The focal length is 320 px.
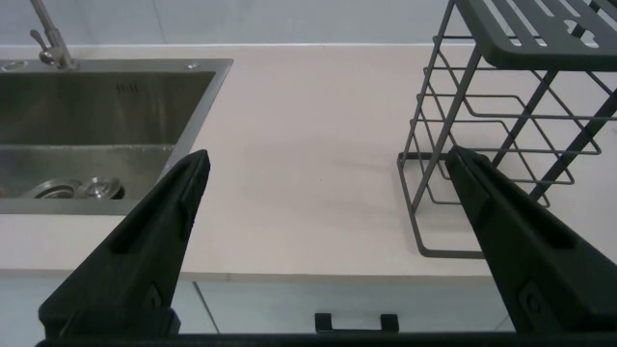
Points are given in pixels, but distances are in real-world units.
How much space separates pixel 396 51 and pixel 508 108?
0.276m

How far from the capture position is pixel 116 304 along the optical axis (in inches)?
2.57

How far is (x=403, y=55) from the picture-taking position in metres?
0.689

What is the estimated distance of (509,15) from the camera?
21.9 cm

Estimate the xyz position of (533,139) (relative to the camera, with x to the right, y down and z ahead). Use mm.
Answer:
(334, -61, 465)

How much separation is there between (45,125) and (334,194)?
67.2cm

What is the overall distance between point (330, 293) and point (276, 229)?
9.3 centimetres

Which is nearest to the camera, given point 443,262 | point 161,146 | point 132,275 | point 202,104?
point 132,275

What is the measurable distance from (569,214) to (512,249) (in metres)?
0.363

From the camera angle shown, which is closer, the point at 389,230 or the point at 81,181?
the point at 389,230

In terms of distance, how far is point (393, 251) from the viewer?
32.4 cm

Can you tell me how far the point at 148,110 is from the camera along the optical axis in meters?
0.652

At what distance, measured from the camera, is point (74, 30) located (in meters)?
0.699

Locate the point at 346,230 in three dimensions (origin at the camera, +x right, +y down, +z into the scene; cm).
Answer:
(4.2, 5.5, 34.2)

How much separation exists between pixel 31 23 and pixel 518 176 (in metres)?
0.983

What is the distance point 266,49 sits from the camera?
0.704m

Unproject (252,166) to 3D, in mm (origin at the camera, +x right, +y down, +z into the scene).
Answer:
(-73, -18, 417)

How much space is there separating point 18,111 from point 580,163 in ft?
3.303

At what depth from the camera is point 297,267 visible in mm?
311

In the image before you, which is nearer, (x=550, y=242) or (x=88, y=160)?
(x=550, y=242)

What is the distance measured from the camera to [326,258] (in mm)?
317

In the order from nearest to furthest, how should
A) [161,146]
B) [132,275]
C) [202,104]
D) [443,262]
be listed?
[132,275]
[443,262]
[202,104]
[161,146]

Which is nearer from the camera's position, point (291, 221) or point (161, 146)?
point (291, 221)
